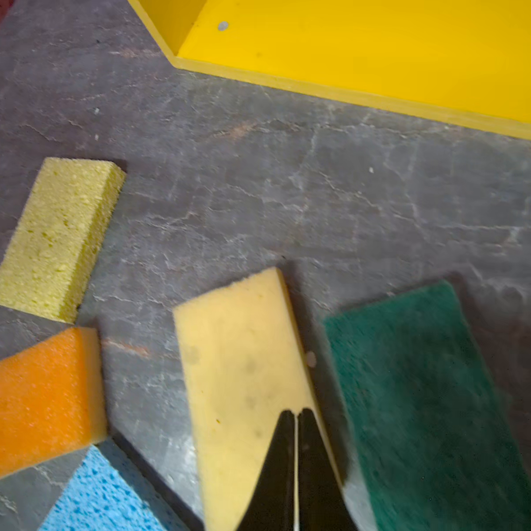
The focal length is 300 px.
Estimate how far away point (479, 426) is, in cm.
13.6
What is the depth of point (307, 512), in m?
0.060
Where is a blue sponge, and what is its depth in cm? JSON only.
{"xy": [109, 498], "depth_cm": 17.0}
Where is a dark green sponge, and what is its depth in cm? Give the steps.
Location: (439, 458)
Opposite edges: (357, 448), (500, 404)
Apparent span = √((500 − 357)² + (448 − 404)²) = 150 px
Physical span ≈ 6.9 cm
Depth = focal length × physical span ÷ apparent span = 300 × 6.9 ÷ 150 = 13.8 cm
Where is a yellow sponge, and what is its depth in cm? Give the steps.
Location: (236, 327)
Opposite edges: (189, 408), (312, 390)
Apparent span = √((312 − 189)² + (408 − 390)²) = 124 px
Physical span ≈ 7.0 cm
Depth = focal length × physical span ÷ apparent span = 300 × 7.0 ÷ 124 = 16.9 cm
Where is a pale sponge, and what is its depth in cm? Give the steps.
Location: (41, 279)
Opposite edges: (29, 312), (82, 160)
Apparent span = √((82 − 29)² + (312 − 160)²) = 161 px
Physical span ≈ 11.8 cm
Depth = focal length × physical span ÷ apparent span = 300 × 11.8 ÷ 161 = 22.0 cm
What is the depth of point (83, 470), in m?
0.178
